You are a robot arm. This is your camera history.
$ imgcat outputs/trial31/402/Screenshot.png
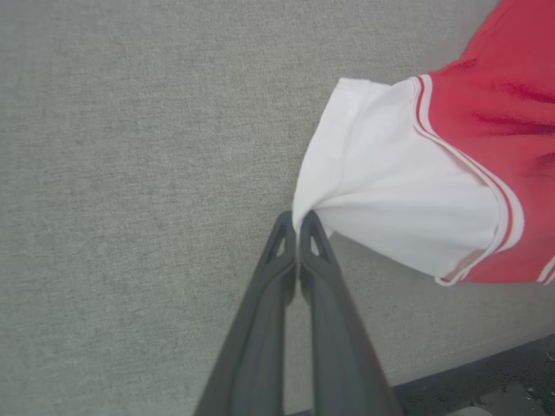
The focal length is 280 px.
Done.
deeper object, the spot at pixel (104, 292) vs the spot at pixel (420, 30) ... The spot at pixel (420, 30).
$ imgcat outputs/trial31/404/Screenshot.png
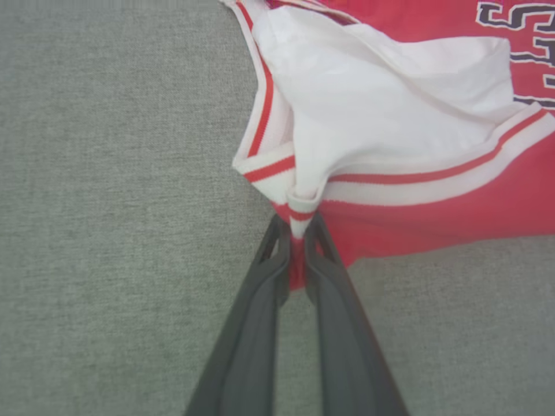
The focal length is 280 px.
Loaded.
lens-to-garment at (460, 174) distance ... 12.4 cm.
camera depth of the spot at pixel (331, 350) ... 6.1 cm.
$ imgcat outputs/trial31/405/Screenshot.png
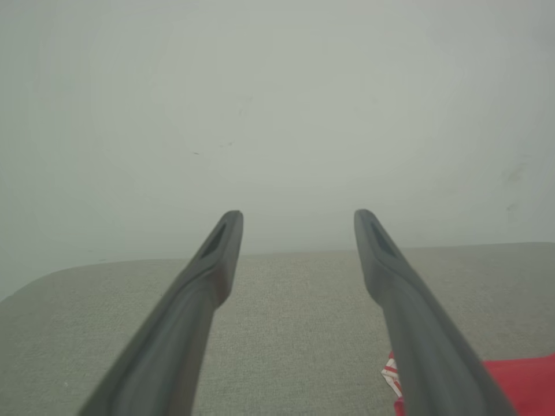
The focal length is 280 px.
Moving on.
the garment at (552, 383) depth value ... 24.0 cm.
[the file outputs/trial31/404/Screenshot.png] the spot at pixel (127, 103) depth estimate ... 15.4 cm.
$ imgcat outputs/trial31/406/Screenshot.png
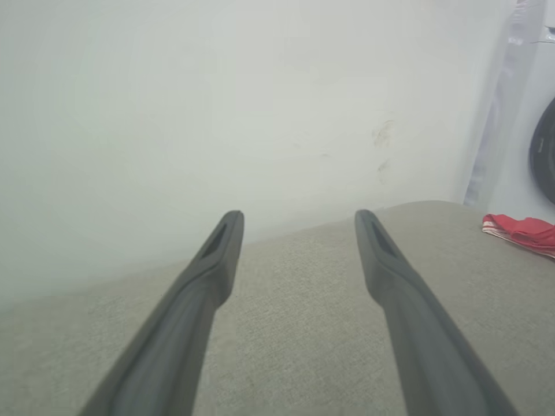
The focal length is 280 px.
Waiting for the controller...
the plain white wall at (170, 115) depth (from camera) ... 46.9 cm.
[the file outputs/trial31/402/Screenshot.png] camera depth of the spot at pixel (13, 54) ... 19.0 cm.
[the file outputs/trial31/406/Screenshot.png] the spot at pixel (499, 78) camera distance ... 83.5 cm.
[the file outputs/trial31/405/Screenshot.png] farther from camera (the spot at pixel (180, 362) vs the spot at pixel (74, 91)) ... The spot at pixel (74, 91).
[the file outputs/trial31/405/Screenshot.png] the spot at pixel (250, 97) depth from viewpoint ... 60.9 cm.
